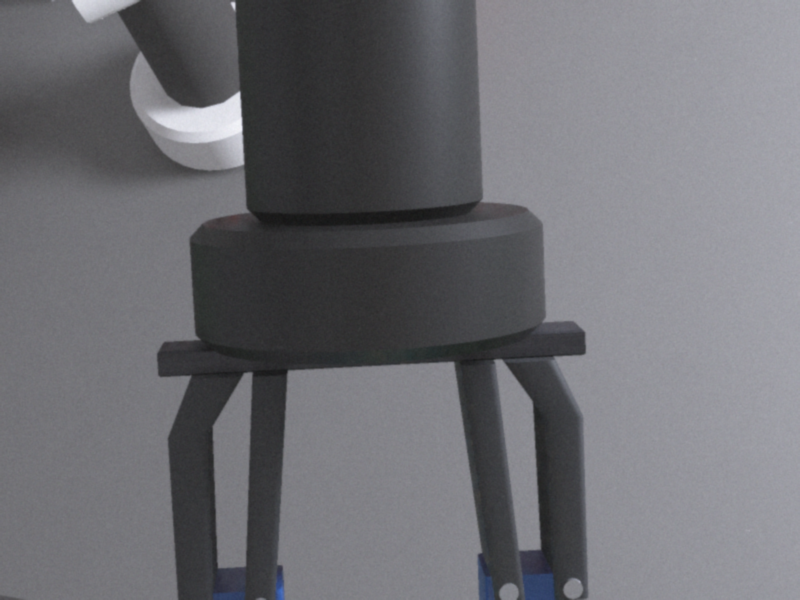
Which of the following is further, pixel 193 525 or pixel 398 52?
pixel 193 525

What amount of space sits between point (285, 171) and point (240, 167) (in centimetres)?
50.7

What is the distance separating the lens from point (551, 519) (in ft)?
1.236

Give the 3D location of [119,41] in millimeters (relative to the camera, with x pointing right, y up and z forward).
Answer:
(-157, 145, 911)

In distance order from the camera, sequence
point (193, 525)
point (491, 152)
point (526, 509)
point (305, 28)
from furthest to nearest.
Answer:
point (491, 152)
point (526, 509)
point (193, 525)
point (305, 28)

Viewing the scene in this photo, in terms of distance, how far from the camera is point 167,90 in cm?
83.3

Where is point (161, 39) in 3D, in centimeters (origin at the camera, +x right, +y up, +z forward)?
(-11.5, 12.5, 78.1)

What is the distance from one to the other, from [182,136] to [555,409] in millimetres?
493

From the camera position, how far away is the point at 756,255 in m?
0.769

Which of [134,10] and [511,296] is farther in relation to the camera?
[134,10]

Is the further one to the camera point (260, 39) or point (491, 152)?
point (491, 152)

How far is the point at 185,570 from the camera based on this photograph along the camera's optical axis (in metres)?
0.373

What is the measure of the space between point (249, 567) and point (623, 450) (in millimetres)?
391

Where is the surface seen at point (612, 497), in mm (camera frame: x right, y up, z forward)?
(96, -89, 730)

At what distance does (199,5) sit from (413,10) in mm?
444

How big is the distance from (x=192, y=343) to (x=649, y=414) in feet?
1.317

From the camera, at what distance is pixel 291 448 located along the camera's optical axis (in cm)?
77.5

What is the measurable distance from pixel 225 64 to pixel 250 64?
18.20 inches

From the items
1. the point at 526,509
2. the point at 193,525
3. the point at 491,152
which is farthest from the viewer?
the point at 491,152

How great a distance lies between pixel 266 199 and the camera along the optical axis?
1.176 ft

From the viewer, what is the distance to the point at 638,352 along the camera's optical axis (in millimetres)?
759

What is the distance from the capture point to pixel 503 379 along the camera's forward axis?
76.8 centimetres

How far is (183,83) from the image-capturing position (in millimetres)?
814
